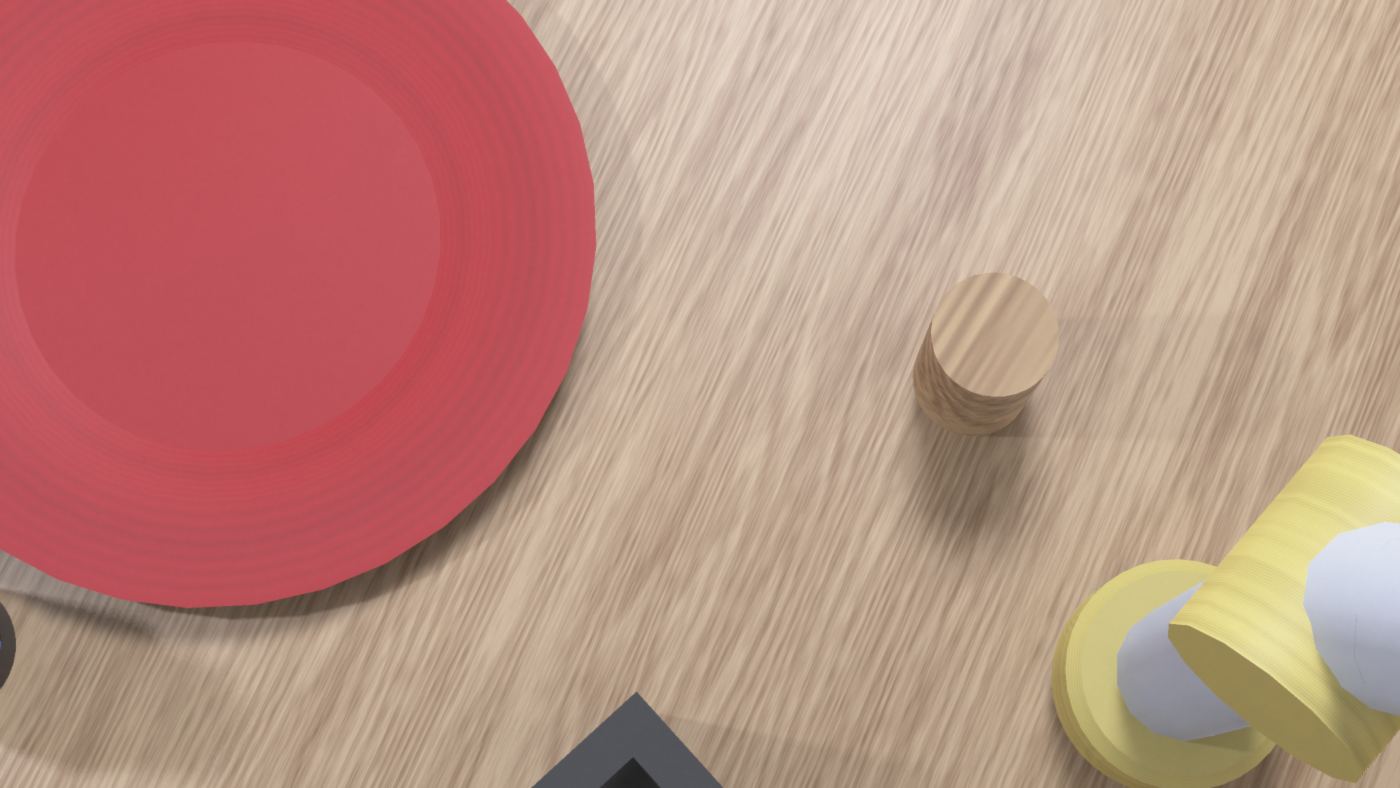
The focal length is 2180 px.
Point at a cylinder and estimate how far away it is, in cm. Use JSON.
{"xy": [984, 353], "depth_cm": 63.9}
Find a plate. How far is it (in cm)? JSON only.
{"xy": [274, 282], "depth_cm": 70.1}
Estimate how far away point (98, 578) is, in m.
0.67
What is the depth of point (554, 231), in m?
0.70
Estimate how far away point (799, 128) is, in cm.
71.6
